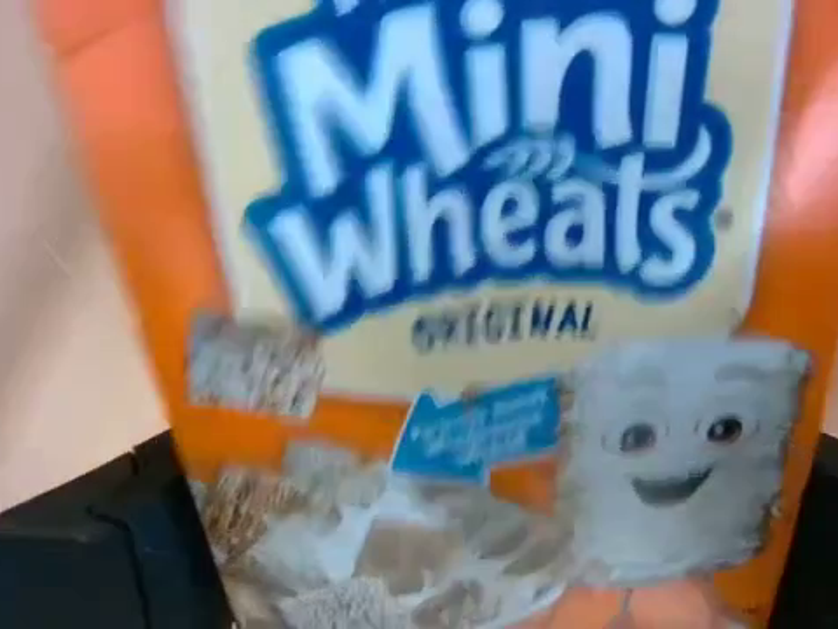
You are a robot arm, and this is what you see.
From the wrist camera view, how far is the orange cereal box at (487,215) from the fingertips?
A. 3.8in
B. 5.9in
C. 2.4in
C
